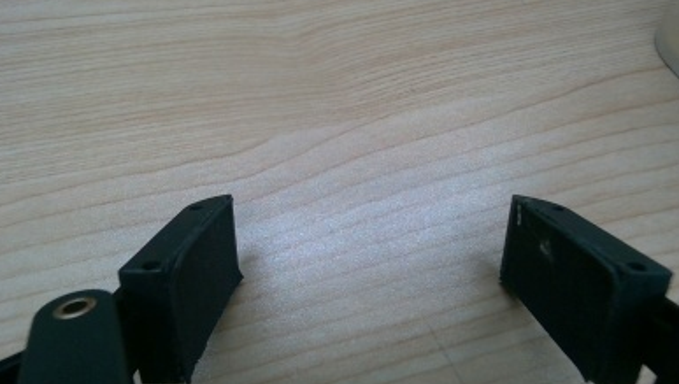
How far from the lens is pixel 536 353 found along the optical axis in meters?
0.095

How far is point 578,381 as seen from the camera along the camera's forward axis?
0.300 feet

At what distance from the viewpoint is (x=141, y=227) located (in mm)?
110

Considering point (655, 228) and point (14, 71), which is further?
point (14, 71)

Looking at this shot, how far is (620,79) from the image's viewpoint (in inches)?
5.60

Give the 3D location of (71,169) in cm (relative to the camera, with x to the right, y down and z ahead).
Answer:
(-8.6, -0.7, 11.9)

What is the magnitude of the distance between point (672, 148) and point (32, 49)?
0.234 metres

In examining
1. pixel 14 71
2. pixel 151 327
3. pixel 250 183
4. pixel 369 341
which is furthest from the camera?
pixel 14 71

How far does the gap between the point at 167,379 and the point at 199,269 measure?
0.020 m

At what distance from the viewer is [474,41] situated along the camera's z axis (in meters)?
0.152

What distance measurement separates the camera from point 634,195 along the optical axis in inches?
4.64

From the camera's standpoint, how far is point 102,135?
12.6cm

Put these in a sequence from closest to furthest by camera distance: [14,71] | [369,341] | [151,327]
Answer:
[151,327] → [369,341] → [14,71]

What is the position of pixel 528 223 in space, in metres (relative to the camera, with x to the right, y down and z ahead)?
(0.040, 0.007, 0.081)

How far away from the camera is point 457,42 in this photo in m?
0.151

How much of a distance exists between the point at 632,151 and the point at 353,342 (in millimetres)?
110

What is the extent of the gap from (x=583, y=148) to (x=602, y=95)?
27mm

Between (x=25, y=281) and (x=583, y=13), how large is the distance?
221 millimetres

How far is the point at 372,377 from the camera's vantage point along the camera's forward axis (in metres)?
0.091

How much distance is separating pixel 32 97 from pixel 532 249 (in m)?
0.166

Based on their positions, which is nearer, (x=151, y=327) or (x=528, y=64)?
(x=151, y=327)

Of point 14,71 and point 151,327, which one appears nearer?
point 151,327

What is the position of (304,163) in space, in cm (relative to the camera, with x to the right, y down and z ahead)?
(-1.1, -0.9, 12.1)
